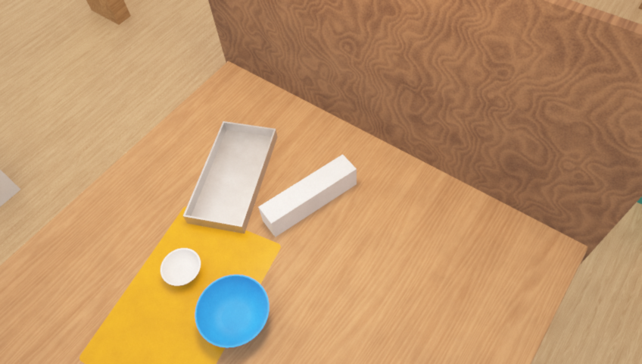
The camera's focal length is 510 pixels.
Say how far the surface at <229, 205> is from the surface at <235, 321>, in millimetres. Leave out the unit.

269

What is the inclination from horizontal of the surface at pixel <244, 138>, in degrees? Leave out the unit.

0

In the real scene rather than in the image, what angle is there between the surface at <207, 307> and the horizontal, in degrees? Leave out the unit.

51

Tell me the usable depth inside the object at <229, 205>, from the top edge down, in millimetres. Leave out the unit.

29

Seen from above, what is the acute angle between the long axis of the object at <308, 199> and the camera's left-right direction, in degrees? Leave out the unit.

36

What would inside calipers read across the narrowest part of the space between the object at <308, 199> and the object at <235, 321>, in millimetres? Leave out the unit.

115

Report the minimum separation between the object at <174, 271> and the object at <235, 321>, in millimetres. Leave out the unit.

48

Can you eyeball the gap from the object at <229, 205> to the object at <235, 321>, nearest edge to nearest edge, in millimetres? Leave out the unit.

114

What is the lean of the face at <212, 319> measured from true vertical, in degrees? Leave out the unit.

51

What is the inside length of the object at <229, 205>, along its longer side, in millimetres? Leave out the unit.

264

